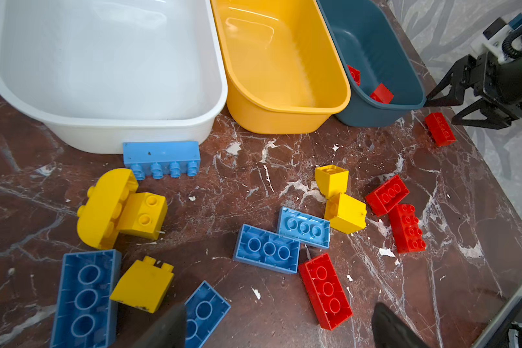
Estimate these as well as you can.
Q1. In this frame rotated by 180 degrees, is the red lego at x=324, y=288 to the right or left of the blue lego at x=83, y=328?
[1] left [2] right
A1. 1

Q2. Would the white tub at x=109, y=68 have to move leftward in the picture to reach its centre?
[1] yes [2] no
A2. 2

